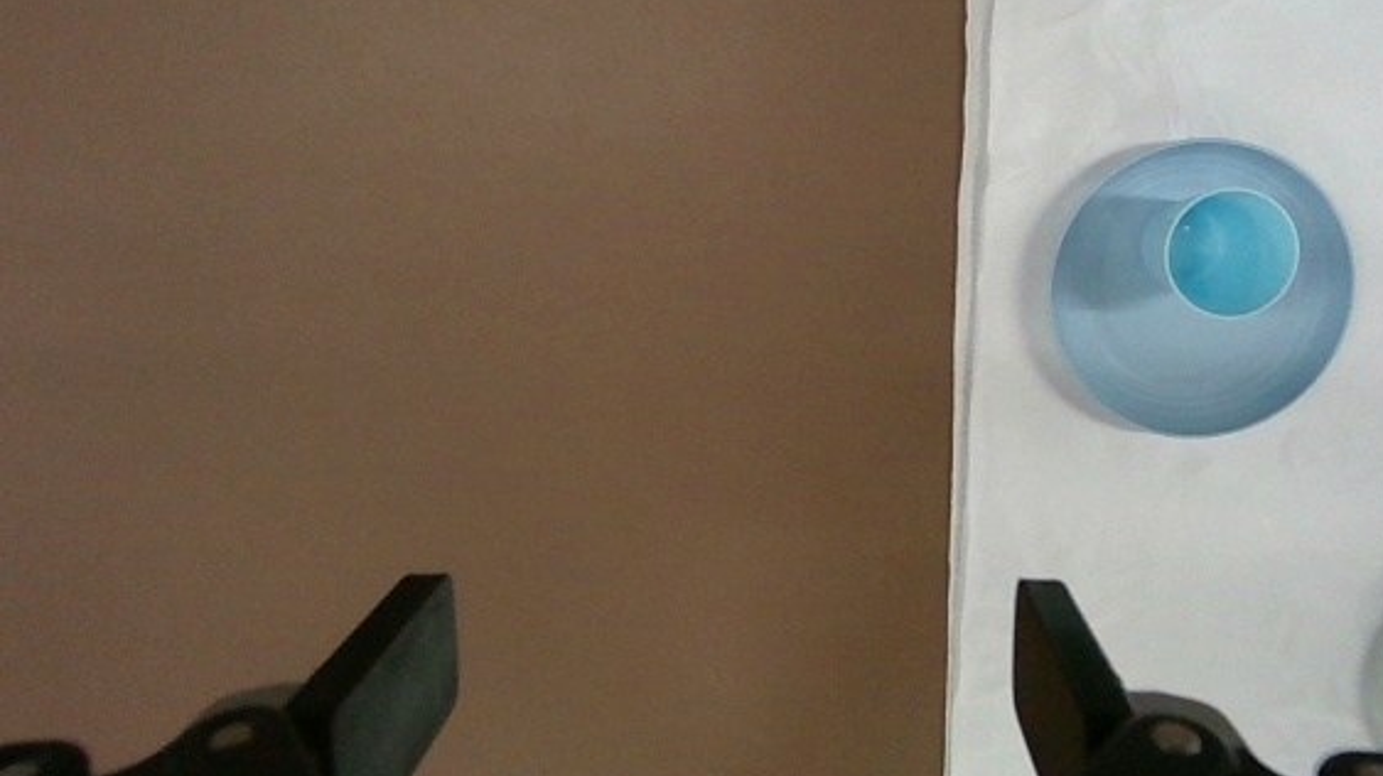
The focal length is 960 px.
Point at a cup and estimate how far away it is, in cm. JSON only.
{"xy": [1227, 254], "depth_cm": 61.8}
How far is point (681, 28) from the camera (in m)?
0.632
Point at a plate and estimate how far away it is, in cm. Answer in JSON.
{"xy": [1116, 359], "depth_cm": 64.0}
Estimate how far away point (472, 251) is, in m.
0.660
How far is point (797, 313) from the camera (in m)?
0.655
